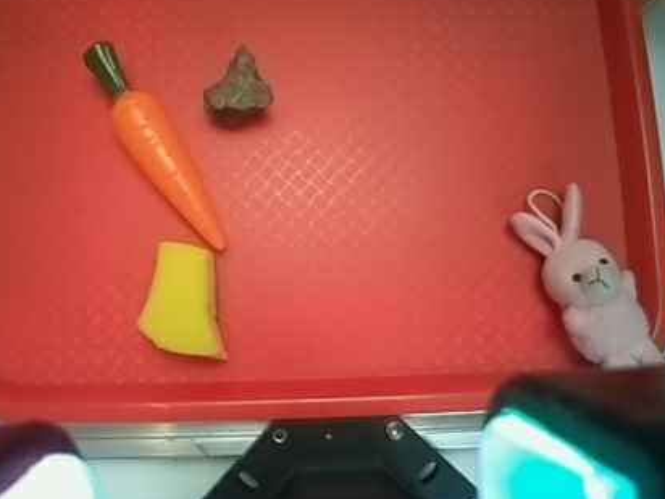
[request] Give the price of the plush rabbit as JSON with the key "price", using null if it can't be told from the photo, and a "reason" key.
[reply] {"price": null, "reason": "The photo doesn't show what the plush rabbit cost."}
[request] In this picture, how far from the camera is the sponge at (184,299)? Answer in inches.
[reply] 10.1 inches
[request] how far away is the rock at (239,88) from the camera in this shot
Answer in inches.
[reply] 10.7 inches
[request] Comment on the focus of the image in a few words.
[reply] Tray items fairly sharp, gripper fingertips blurry.
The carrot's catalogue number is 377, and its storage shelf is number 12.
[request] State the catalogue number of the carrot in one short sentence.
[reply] The carrot's catalogue number is 377.
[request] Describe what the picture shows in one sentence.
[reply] A toy carrot, a brown rock-like object, a yellow foam-like piece and a pale pink plush rabbit lie on a red tray, with parts of a gripper at the bottom edge.
